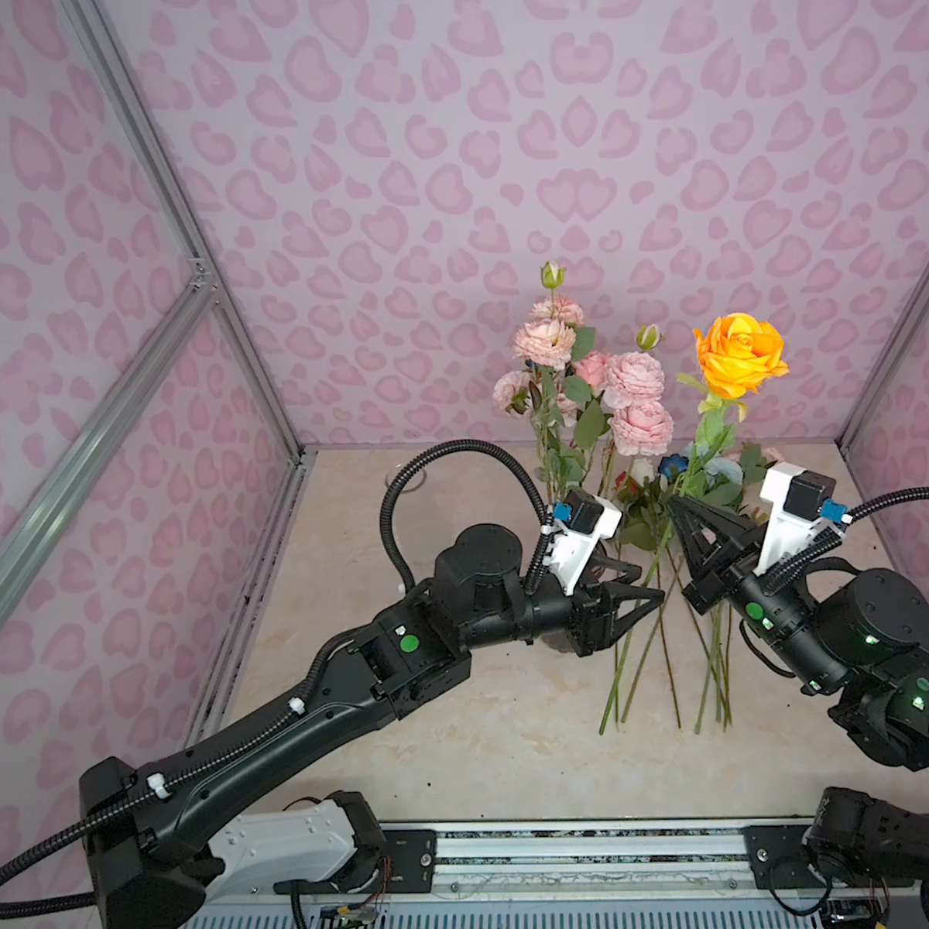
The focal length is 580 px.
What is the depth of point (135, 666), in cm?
80.7
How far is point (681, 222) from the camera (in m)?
0.922
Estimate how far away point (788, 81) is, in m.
0.786
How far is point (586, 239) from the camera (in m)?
0.945
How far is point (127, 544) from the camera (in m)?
0.795
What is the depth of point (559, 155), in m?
0.852
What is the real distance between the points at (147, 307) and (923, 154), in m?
1.148
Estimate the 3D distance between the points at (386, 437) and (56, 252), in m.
0.644
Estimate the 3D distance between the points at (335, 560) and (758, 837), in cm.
79.5
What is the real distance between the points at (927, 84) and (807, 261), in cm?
25.9
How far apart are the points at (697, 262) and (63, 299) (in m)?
0.897
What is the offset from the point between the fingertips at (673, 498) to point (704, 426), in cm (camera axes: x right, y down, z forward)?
1.3, -6.4, -5.7
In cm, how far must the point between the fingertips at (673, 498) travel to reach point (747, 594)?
11.4
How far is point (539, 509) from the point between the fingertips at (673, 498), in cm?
13.5
